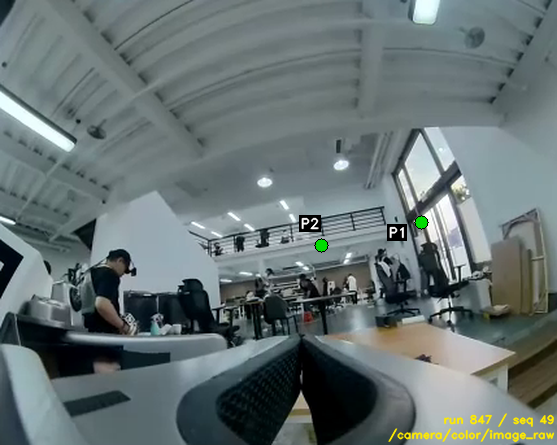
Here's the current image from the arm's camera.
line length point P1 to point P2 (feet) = 10.2
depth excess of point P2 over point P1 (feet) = 4.5
